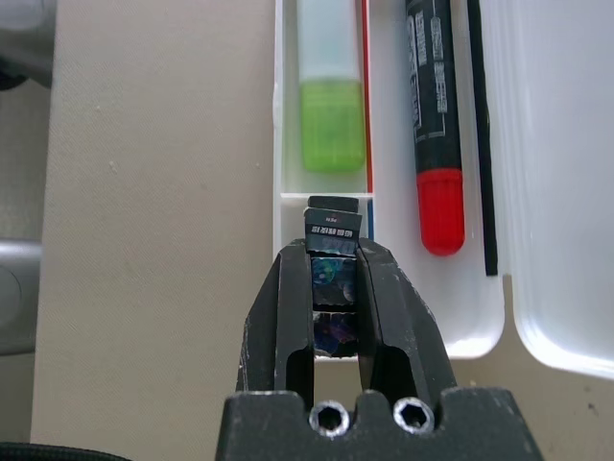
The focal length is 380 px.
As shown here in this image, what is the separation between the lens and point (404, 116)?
15.9 cm

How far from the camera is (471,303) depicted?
0.471ft

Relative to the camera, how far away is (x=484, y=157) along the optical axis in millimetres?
151

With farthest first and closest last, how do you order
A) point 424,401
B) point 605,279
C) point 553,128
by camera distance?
point 553,128 > point 605,279 > point 424,401

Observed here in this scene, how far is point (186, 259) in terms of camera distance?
0.157m

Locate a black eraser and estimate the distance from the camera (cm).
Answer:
[333, 226], 10.8 cm

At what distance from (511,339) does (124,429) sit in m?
0.158

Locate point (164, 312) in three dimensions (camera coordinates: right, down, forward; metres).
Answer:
(-0.056, 0.033, 0.154)

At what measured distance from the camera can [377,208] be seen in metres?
0.153

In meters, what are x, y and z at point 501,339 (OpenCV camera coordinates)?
(0.079, 0.043, 0.149)

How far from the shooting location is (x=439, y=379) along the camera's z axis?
0.071 metres

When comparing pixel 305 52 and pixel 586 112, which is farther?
pixel 305 52

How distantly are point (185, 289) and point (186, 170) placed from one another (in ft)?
0.166

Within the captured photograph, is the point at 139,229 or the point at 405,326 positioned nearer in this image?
the point at 405,326

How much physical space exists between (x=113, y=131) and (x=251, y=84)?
0.212 ft

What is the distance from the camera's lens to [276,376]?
7.1 centimetres

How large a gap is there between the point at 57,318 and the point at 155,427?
0.199ft

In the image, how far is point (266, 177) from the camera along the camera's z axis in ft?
0.529
